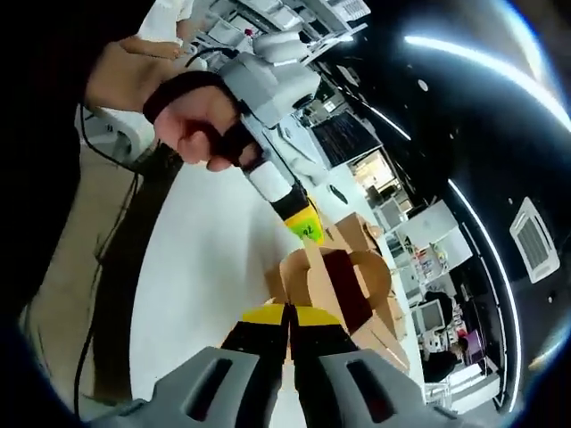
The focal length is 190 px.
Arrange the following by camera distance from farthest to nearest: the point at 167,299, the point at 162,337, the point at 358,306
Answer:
the point at 358,306 → the point at 167,299 → the point at 162,337

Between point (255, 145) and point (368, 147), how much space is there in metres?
0.644

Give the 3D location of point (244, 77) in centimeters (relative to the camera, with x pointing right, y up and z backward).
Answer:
(-3.3, 10.2, -10.7)

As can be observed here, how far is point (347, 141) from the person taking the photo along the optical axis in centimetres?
70.9

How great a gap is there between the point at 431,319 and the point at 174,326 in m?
2.779

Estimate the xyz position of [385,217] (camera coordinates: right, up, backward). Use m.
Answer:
(1.431, -0.018, -2.549)

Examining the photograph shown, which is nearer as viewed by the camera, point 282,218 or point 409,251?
point 282,218

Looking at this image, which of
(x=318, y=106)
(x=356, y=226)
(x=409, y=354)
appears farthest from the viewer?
(x=318, y=106)

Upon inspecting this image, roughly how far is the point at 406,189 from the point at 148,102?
5.763 m

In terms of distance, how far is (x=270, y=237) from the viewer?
10.55 inches

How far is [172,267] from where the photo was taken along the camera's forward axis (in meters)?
0.139

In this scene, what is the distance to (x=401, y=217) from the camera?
2.394 meters

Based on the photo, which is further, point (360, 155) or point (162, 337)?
point (360, 155)

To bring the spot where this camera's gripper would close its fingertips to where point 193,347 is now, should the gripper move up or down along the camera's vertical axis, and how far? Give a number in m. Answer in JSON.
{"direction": "down", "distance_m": 0.052}

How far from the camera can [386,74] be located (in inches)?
104.60

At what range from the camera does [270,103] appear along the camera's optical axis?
0.122 m

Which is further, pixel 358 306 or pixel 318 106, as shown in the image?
pixel 318 106

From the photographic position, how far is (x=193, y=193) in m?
0.199

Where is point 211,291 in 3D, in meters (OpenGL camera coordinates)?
(-0.073, -0.071, -0.157)

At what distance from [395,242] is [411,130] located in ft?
8.971

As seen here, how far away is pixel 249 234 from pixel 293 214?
0.335ft

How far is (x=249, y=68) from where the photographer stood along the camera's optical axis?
0.105 meters

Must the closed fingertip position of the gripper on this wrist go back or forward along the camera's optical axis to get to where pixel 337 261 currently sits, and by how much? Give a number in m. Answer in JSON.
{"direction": "forward", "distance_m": 0.071}

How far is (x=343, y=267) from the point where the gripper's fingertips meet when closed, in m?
0.084

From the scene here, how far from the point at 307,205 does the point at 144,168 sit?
353 millimetres

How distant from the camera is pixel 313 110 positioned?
16.338 feet

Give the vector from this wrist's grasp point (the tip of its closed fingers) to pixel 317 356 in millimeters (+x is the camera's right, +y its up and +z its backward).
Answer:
(-1, 1, 70)
